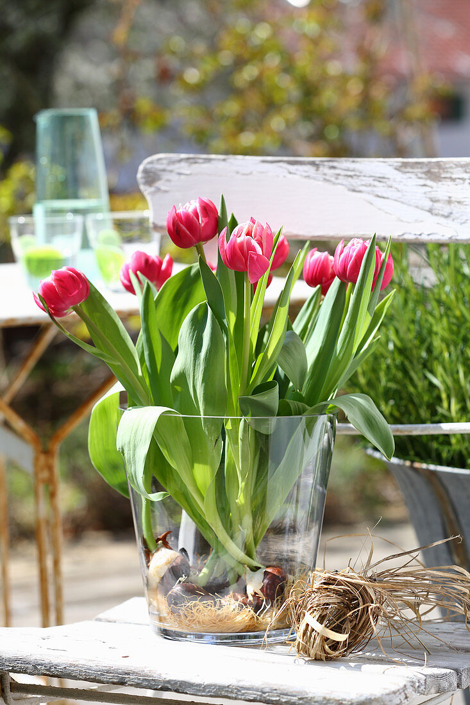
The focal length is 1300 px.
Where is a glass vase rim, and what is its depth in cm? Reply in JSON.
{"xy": [239, 416], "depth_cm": 116.7}
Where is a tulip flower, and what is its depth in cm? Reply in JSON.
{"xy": [247, 248], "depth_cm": 113.6}
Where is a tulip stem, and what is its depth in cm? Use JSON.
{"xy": [245, 338], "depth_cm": 118.7}
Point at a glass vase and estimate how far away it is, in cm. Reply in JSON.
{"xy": [231, 526], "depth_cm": 118.3}
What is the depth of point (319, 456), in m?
1.21
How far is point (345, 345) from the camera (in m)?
1.22
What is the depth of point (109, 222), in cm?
180.8
